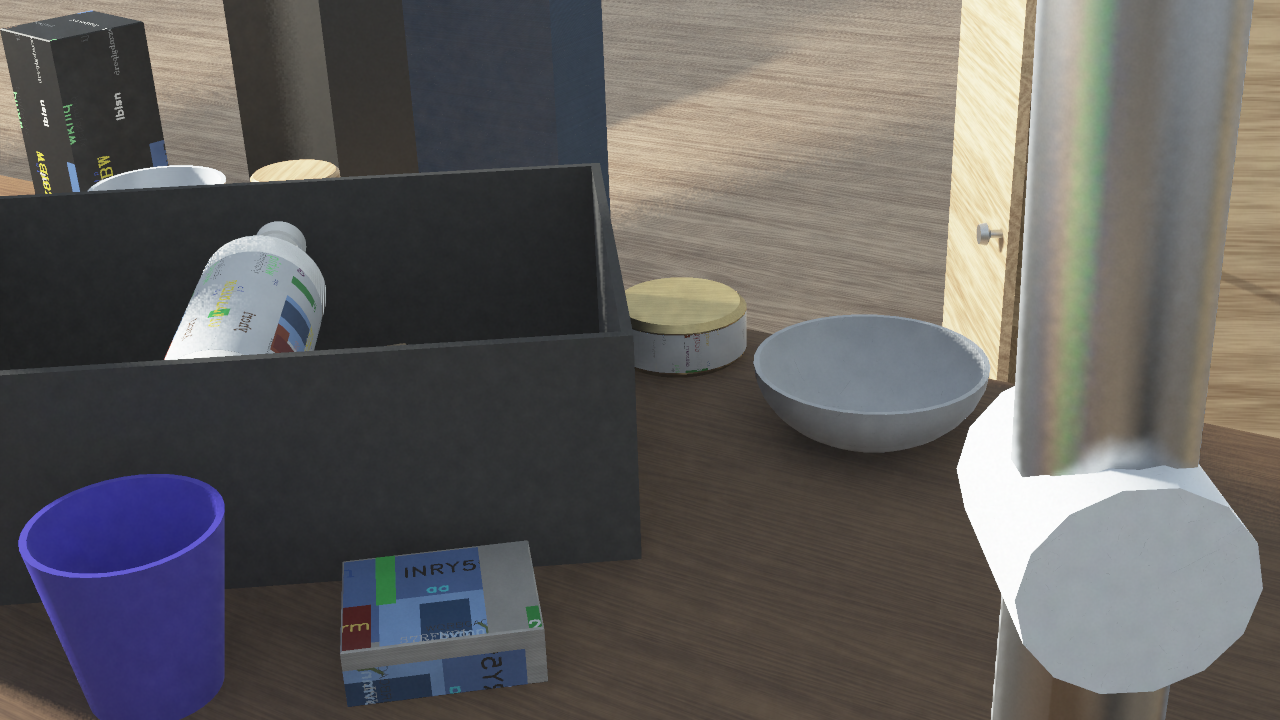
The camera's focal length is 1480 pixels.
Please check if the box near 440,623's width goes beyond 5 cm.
yes
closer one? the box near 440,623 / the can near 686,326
the box
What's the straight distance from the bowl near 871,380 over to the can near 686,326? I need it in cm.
11.5 cm
